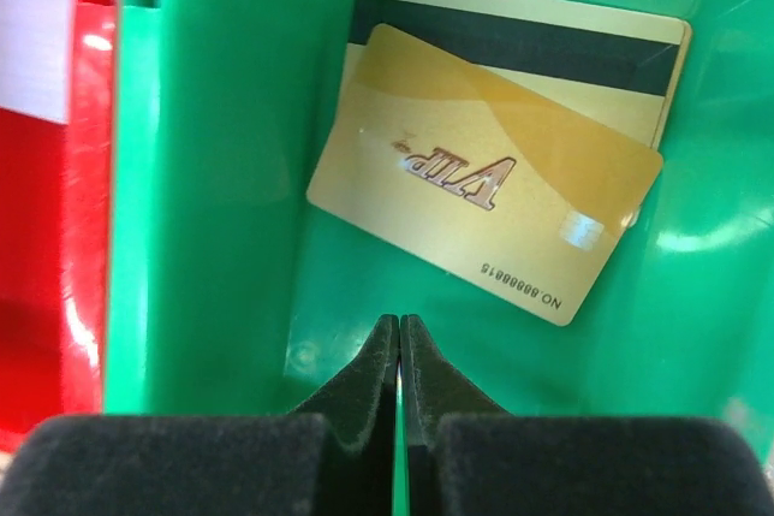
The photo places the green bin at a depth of 6 inches.
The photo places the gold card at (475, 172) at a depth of 6 inches.
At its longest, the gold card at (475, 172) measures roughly 3 inches.
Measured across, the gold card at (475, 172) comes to 2 inches.
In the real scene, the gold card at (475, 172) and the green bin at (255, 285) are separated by 3 inches, point to point.
